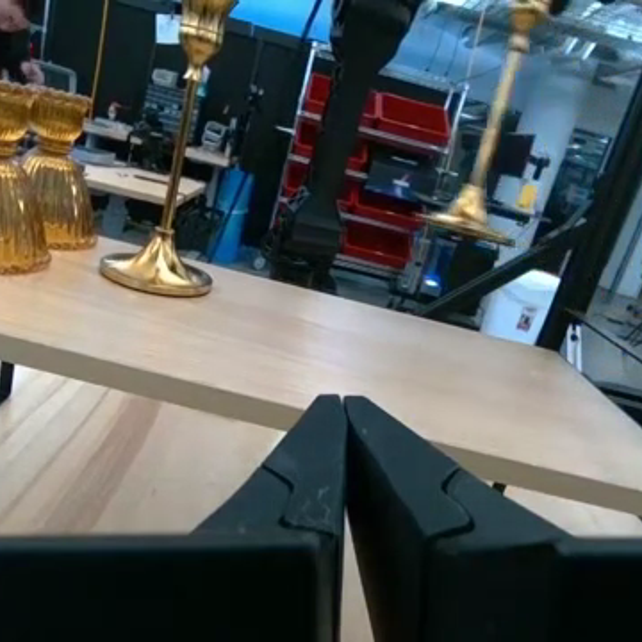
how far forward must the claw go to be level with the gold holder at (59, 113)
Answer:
10.7 in.
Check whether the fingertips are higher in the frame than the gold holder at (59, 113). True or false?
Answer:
False.
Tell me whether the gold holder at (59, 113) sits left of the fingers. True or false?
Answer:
True.
